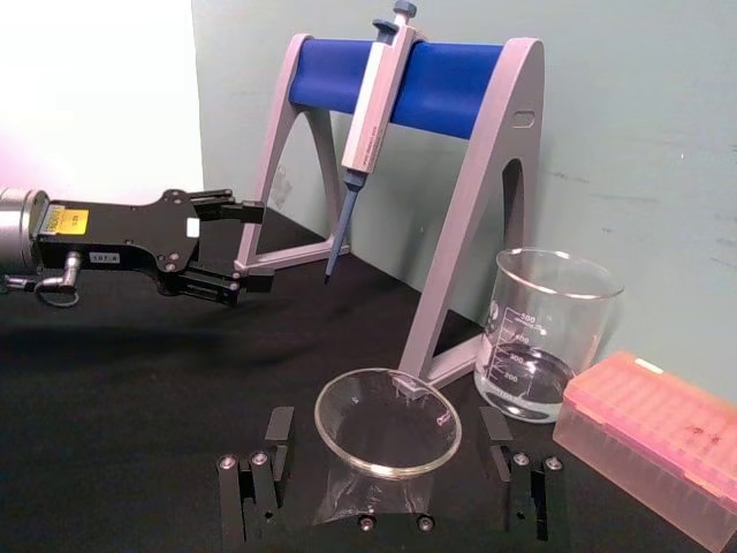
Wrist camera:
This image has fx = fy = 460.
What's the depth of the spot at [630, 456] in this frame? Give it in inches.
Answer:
Looks like 11.7 in.
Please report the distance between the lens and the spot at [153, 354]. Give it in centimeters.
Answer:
Maybe 39.3 cm.
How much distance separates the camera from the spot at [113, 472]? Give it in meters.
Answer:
About 0.280 m.
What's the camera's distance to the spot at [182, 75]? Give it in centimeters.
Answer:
It's 94.3 cm away.
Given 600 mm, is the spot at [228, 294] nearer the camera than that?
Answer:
Yes
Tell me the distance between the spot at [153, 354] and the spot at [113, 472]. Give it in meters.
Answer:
~0.129 m
